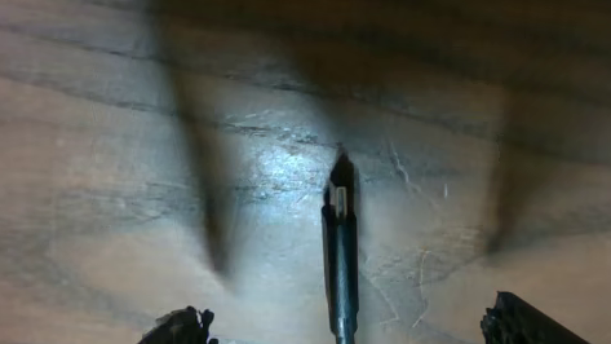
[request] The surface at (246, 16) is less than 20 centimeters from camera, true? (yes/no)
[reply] yes
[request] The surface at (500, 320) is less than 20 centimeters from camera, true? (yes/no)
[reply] yes
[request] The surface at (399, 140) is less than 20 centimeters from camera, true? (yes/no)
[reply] yes
